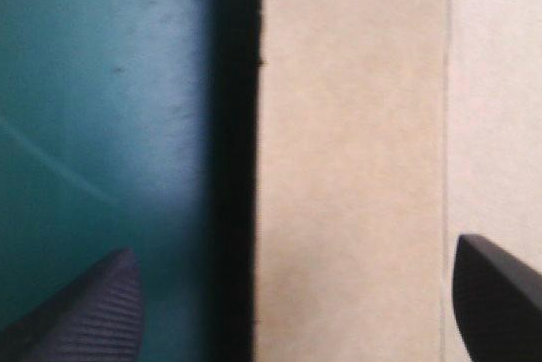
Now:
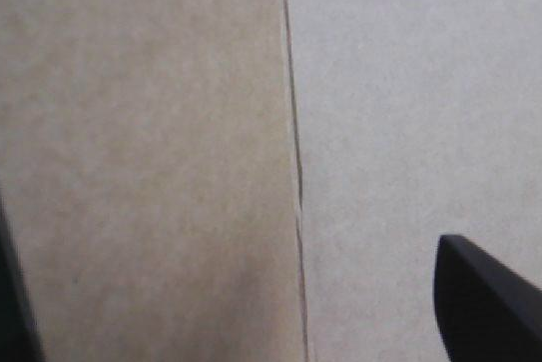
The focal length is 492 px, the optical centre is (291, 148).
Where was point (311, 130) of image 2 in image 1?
[457, 215]
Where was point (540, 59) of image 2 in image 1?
out of view
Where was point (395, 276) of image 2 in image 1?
hidden
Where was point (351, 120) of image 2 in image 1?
[486, 210]
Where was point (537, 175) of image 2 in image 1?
out of view
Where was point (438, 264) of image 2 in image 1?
on the gripper
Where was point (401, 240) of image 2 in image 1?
hidden
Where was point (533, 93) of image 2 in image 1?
out of view
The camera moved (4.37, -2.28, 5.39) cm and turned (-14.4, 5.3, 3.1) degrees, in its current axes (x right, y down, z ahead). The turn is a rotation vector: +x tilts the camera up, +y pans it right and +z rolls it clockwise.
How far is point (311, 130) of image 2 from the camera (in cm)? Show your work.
Match in image 1: (457, 215)
Lens distortion: small
With the camera's turn undone = (457, 215) rotated by (14.4, -5.3, -3.1) degrees = (407, 83)
Parallax in x = 407 - 311 = 96 px
Pixels from centre = 407 - 291 = 116 px
Depth = (focal length * move right - pixels from centre * move ahead) / parallax = (492 * 4.37 - 116 * 5.39) / 96 = (2150.04 - 625.24) / 96 = 1524.8 / 96 = 15.9 cm
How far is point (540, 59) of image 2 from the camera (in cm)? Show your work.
Match in image 1: out of view, so can't triangulate
Depth by eye ~ 20.2 cm
